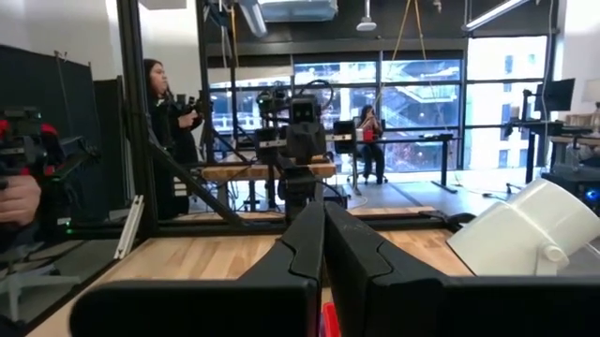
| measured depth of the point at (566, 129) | 296.9cm. |
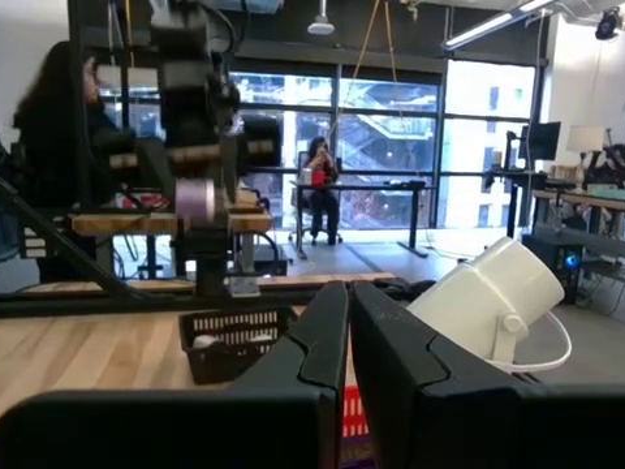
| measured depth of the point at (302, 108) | 457.0cm. |
